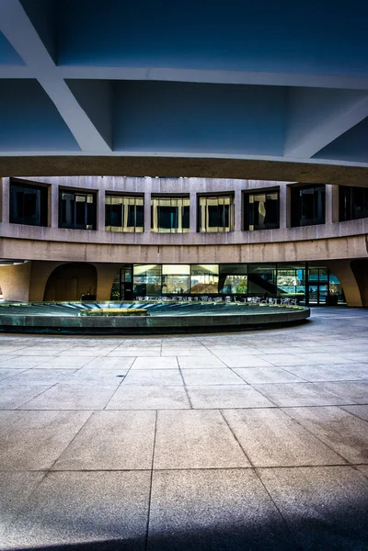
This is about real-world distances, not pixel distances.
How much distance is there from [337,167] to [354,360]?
4300mm

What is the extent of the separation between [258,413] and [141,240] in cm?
2778

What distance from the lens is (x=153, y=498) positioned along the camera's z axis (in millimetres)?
2734

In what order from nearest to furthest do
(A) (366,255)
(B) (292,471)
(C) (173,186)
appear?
(B) (292,471) < (A) (366,255) < (C) (173,186)

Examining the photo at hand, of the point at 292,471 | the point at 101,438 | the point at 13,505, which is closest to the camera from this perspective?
the point at 13,505

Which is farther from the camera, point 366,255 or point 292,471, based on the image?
point 366,255

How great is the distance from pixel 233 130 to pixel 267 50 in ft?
6.76

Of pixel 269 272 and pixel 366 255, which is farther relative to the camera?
pixel 269 272

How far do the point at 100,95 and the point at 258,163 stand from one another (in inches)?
127

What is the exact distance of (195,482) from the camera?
2.94m

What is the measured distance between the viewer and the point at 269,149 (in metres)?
6.64

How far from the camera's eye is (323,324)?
15680 mm

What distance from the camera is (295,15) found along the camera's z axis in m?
4.07

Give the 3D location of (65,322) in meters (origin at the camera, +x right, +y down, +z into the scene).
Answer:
(-4.12, 1.65, 12.10)

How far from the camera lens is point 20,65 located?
171 inches

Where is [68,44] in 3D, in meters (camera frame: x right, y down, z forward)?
(-1.44, -2.89, 4.34)

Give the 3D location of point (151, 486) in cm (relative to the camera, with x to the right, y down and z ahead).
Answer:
(-27, 176, 289)

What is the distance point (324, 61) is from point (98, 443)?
5.31 metres

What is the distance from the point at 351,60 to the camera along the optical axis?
443 cm

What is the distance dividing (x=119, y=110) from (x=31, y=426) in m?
5.36

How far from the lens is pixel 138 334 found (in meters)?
12.6

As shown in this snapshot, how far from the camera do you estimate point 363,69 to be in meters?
4.45

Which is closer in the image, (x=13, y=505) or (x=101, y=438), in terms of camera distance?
(x=13, y=505)
